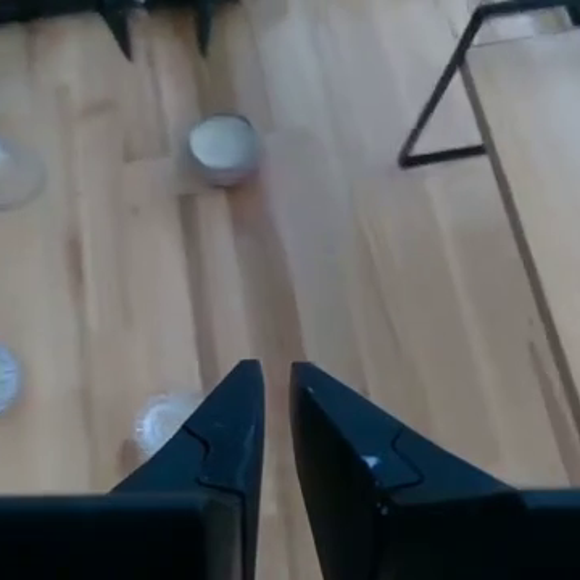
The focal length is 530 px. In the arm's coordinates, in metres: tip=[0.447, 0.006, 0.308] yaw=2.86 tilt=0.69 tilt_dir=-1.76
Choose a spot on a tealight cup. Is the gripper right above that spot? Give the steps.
Tealight cup: pixel (221, 147)
Where the gripper would land: (277, 443)
Gap right in the picture ≈ -0.043 m
Gap up in the picture ≈ 0.242 m
Picture right, in the arm's axes = (cos(yaw), sin(yaw)) = (cos(2.86), sin(2.86)) = (-0.961, 0.278)
Picture up, in the arm's axes = (-sin(yaw), cos(yaw)) = (-0.278, -0.961)
Move = gap right × picture right + gap up × picture up = -0.043 × (-0.961, 0.278) + 0.242 × (-0.278, -0.961) = (-0.026, -0.245) m
New position = tip + move = (0.447, 0.006) + (-0.026, -0.245) = (0.421, -0.239) m
Length of the move = √((-0.026)² + (-0.245)²) = 0.246 m
Lined up (within 0.02 m)? 0.246 ≥ 0.02, so no
